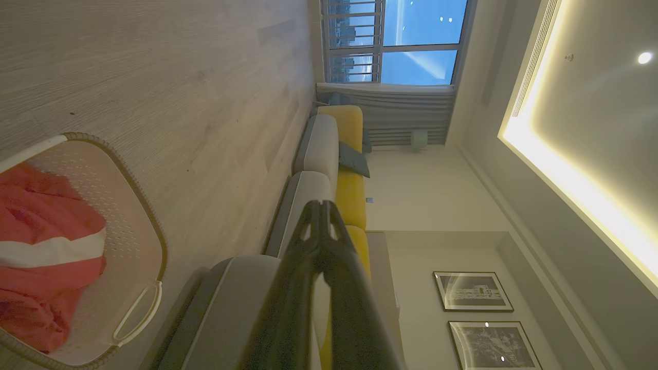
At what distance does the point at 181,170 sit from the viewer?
0.75m

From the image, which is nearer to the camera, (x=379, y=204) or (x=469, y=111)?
(x=379, y=204)

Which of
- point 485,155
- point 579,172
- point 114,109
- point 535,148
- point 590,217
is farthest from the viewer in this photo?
point 485,155

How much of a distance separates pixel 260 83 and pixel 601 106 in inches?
123.19

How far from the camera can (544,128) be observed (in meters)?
2.86

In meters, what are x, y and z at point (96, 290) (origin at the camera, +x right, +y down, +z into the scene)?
(-0.403, 0.198, 0.425)

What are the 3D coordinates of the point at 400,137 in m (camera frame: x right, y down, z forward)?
(1.249, -0.671, 4.198)

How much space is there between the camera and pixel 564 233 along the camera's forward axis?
2.33m

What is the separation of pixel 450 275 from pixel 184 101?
2.81m

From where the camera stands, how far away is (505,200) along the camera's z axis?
3.02 meters

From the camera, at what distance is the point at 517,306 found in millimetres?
2320

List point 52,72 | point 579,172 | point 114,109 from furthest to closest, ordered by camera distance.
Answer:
point 579,172
point 114,109
point 52,72

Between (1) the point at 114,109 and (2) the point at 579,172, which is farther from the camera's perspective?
(2) the point at 579,172

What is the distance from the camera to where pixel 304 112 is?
283.0 cm

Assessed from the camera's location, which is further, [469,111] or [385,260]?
[469,111]

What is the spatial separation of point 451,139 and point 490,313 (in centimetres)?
267.5

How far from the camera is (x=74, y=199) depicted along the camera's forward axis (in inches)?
15.61

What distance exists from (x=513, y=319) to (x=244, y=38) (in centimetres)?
308.0

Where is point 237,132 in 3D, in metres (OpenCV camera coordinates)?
(-0.404, -0.208, 1.142)

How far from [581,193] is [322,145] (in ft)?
8.29

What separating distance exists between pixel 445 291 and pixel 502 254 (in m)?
0.87

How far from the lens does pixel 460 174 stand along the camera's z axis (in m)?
3.52

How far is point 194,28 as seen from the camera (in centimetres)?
81.6
